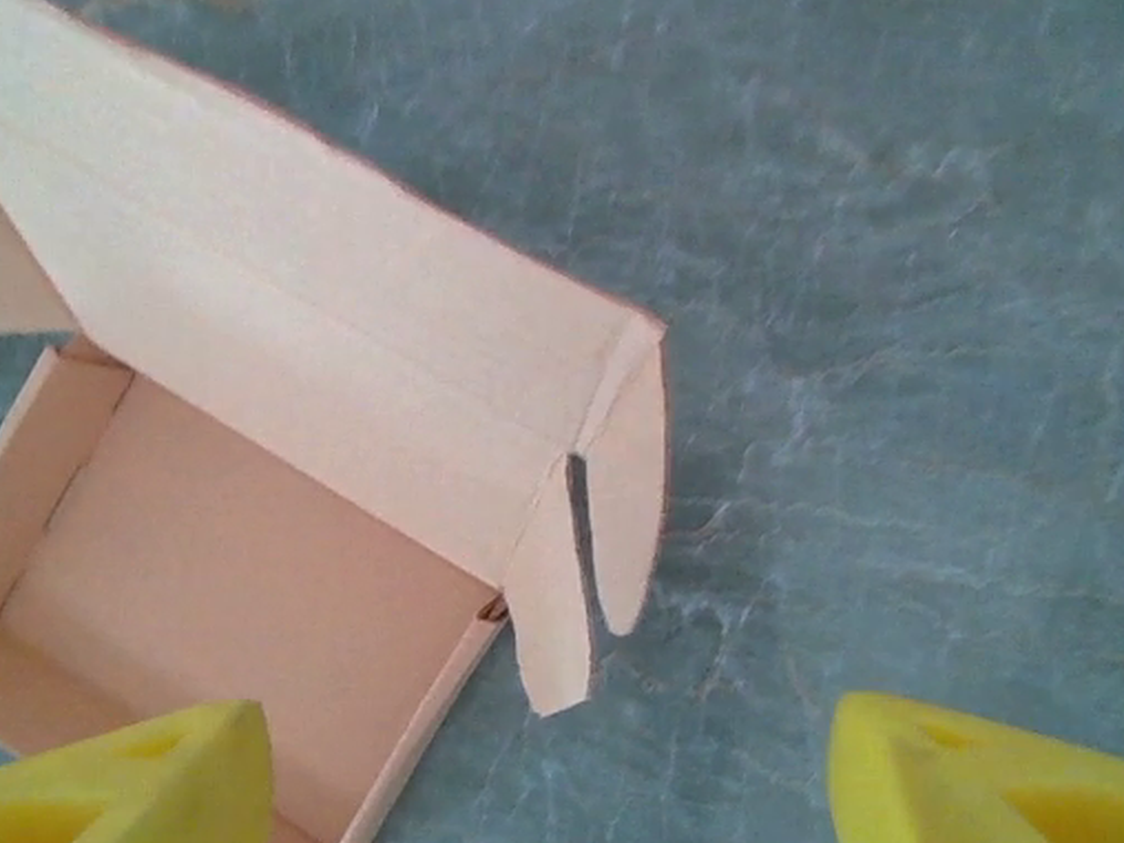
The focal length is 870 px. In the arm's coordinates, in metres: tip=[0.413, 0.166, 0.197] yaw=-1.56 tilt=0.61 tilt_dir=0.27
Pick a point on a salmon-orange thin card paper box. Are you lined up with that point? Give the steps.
Salmon-orange thin card paper box: at (319, 436)
Going straight down, the gripper lands at: (645, 596)
Gap right in the image ≈ -0.070 m
Gap up in the image ≈ 0.043 m
Image right, in the arm's axes = (cos(yaw), sin(yaw)) = (cos(-1.56), sin(-1.56)) = (0.011, -1.000)
Image up, in the arm's axes = (-sin(yaw), cos(yaw)) = (1.000, 0.011)
Move = gap right × image right + gap up × image up = -0.070 × (0.011, -1.000) + 0.043 × (1.000, 0.011) = (0.042, 0.070) m
Goal = tip + move = (0.413, 0.166) + (0.042, 0.070) = (0.455, 0.236) m
Length of the move = √(0.042² + 0.070²) = 0.082 m
Lined up (within 0.02 m)? 0.082 ≥ 0.02, so no
